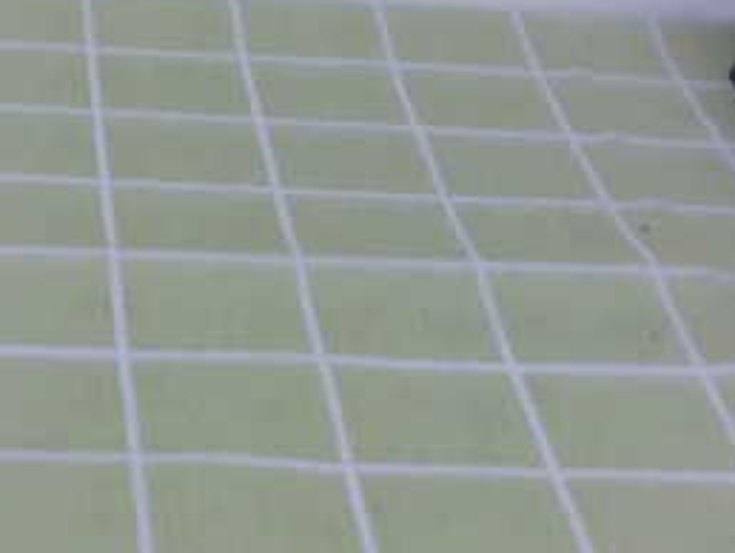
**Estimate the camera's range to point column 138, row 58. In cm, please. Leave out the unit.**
51.6

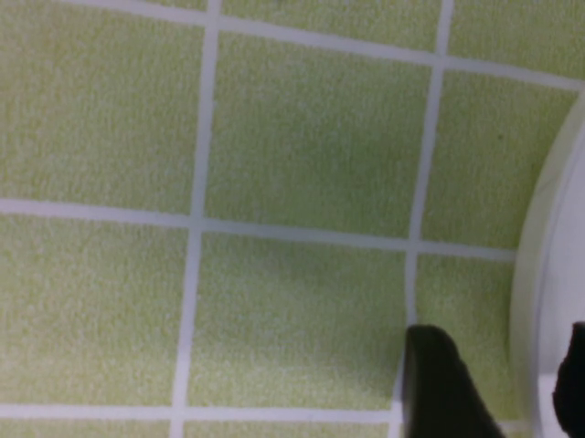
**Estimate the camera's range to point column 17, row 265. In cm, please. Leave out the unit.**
10.7

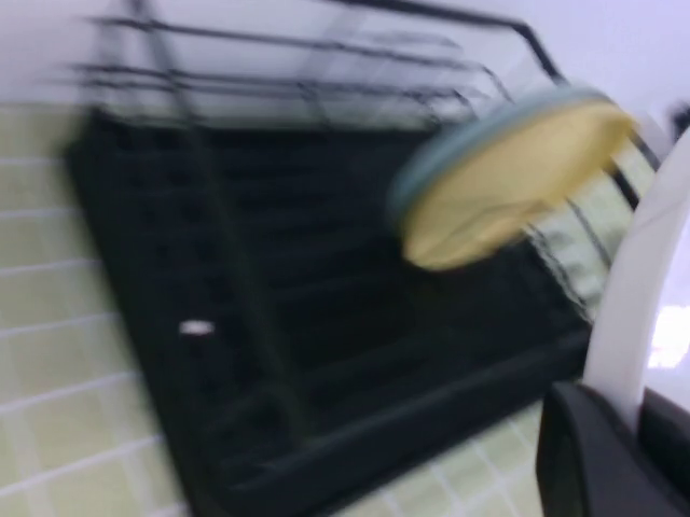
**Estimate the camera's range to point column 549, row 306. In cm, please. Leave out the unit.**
59.0

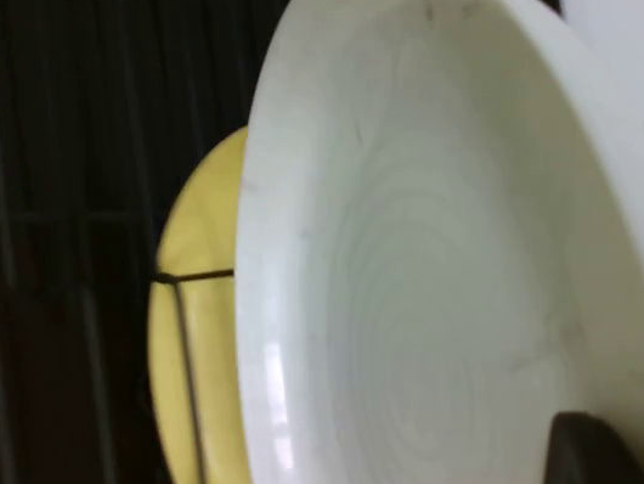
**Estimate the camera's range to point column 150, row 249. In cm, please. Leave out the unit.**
35.2

